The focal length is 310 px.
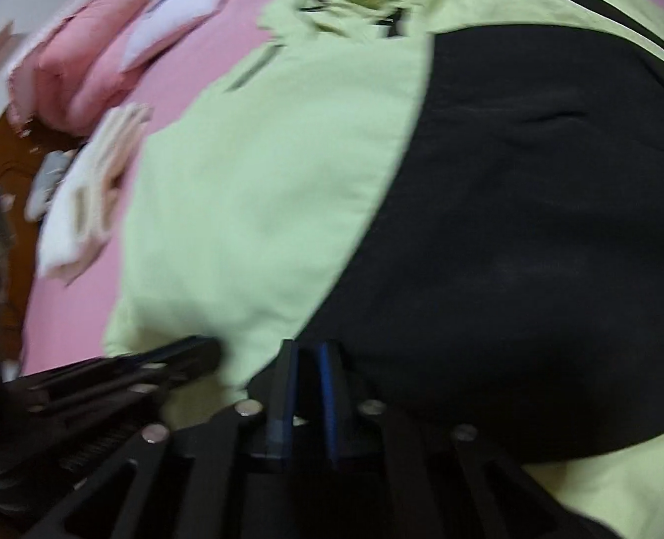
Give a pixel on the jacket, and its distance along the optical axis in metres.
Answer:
[258, 186], 0.155 metres

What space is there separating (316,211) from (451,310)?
0.073m

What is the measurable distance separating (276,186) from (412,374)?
0.107m

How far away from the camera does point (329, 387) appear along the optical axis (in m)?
0.091

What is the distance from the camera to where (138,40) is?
22.05 inches

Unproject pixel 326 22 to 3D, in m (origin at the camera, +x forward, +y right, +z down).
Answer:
(0.170, 0.000, -0.181)

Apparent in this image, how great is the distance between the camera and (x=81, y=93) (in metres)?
0.649

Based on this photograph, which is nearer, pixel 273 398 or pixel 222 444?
pixel 222 444

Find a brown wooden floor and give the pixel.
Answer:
[5,166]

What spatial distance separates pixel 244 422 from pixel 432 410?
2.48 inches

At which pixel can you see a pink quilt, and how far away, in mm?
(80, 77), 602 mm

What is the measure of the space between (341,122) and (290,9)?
0.550ft

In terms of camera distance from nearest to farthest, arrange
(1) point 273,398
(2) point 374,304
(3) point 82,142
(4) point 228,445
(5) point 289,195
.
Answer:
(4) point 228,445 → (1) point 273,398 → (2) point 374,304 → (5) point 289,195 → (3) point 82,142

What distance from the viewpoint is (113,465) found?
0.047m

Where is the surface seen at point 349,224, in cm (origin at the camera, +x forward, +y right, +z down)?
(12.7, 0.7, -1.9)

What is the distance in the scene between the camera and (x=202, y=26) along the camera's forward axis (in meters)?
0.498

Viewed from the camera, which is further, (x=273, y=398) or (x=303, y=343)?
(x=303, y=343)

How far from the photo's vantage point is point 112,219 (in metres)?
0.346

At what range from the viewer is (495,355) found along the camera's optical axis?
87mm

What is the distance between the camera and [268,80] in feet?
0.599
